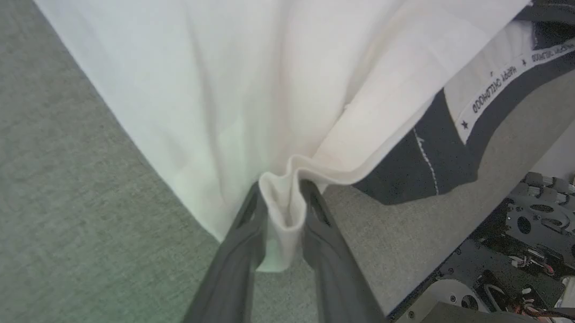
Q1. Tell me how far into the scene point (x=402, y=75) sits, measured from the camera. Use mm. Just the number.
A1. 115

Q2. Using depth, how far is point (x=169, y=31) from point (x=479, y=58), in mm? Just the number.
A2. 155

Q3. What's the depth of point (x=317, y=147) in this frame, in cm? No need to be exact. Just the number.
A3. 11

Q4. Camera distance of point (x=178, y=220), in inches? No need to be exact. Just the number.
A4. 4

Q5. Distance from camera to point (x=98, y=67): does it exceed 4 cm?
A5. Yes.

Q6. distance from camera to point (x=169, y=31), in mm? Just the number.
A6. 96

